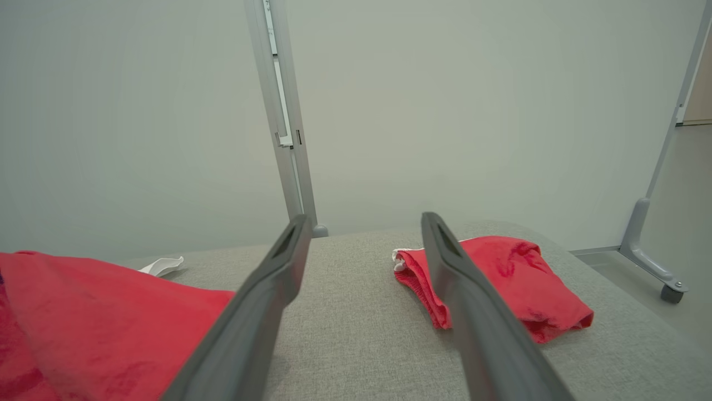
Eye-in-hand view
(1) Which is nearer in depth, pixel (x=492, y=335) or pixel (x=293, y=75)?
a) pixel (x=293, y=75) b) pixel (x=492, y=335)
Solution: b
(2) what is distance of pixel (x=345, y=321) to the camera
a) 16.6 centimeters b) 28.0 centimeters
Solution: b
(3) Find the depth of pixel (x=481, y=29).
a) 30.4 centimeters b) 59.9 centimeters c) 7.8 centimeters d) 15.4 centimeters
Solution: b
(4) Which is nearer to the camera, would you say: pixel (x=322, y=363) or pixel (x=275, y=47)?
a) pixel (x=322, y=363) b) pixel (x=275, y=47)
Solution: a
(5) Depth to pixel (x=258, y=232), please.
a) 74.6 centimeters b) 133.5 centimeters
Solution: a
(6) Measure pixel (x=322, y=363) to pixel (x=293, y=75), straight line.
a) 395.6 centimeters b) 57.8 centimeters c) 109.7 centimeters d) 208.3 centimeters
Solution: b
